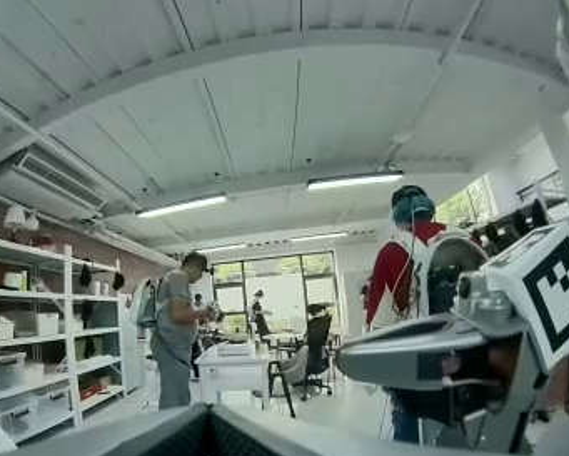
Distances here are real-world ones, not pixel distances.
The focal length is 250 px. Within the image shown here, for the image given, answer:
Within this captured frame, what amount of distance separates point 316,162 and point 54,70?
2928mm

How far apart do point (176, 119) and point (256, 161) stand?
116.3 centimetres

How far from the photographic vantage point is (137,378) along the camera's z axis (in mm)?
2917

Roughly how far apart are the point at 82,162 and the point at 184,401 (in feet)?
8.345

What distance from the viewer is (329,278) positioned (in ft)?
16.321

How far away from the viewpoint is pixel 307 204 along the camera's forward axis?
461.6cm

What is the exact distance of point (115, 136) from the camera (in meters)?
2.048

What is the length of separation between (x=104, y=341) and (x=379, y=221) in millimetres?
5346

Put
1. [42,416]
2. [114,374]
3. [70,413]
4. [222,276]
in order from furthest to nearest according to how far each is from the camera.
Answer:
[222,276], [114,374], [70,413], [42,416]

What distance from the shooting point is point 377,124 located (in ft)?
9.166

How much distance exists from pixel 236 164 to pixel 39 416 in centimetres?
345.7

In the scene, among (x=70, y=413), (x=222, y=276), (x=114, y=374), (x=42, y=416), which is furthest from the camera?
(x=222, y=276)

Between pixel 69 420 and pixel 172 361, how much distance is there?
168.4cm

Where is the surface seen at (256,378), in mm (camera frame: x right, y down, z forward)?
(-181, 1275, 1902)

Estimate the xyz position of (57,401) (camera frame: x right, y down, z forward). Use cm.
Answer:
(-202.2, 158.7, 130.1)

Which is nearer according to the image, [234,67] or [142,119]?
[234,67]

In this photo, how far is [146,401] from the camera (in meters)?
2.375

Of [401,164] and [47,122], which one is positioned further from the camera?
[401,164]

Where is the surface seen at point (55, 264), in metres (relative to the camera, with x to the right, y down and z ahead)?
(-2.632, 0.325, 2.101)

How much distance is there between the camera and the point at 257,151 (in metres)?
2.930

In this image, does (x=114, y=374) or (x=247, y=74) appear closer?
(x=247, y=74)

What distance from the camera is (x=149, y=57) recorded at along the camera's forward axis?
1484 millimetres

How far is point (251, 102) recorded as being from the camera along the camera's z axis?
2.211 metres
